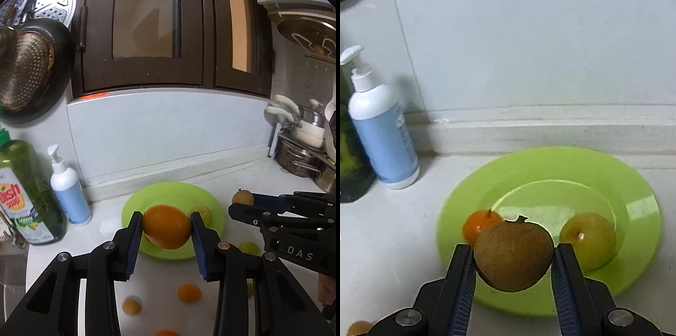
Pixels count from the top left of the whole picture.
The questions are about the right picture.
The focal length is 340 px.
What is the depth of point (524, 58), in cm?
38.0
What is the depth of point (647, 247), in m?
0.275
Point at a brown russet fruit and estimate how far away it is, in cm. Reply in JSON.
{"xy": [514, 253], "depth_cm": 10.8}
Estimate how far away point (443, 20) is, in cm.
36.6
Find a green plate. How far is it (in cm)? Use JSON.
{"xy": [640, 201], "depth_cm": 32.2}
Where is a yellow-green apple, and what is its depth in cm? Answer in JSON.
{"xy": [591, 237], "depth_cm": 26.1}
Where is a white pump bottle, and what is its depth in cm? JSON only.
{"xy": [381, 125], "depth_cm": 36.3}
